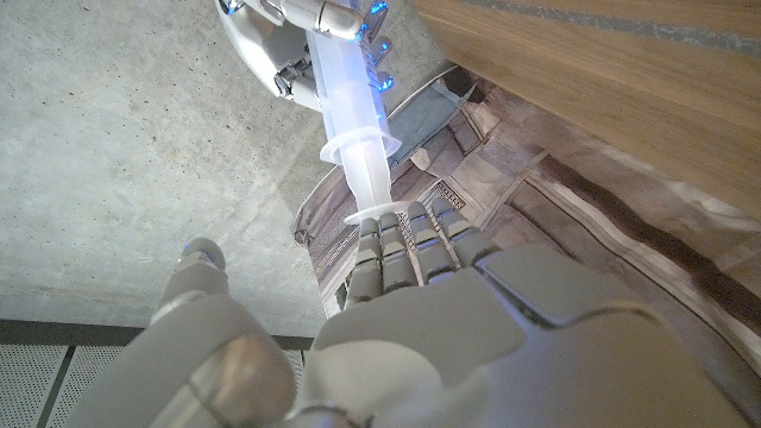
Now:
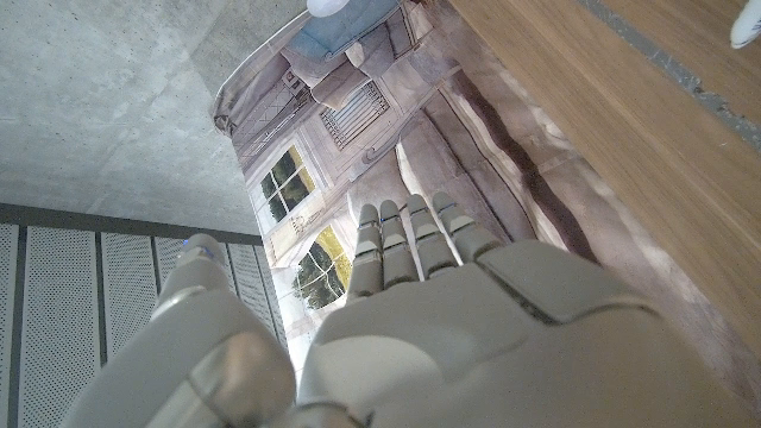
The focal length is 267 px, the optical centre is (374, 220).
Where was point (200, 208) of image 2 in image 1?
[279, 316]
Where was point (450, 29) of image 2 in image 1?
[521, 117]
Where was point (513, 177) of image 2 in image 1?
[675, 280]
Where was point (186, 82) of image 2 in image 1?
[273, 208]
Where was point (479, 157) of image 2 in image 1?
[607, 254]
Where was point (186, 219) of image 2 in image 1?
[267, 328]
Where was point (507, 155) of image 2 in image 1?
[651, 248]
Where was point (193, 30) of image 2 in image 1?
[280, 167]
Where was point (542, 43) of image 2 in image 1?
[677, 111]
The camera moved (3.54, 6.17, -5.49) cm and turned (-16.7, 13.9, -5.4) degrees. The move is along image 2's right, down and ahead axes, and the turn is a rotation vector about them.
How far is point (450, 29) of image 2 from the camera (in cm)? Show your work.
Same point in image 1: (521, 117)
Lens distortion: small, but non-square pixels can throw off triangulation
Depth by eye ≈ 66.4 cm
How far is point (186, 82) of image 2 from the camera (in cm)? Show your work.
Same point in image 1: (273, 208)
Lens distortion: small, but non-square pixels can throw off triangulation
Depth by eye ≈ 88.9 cm
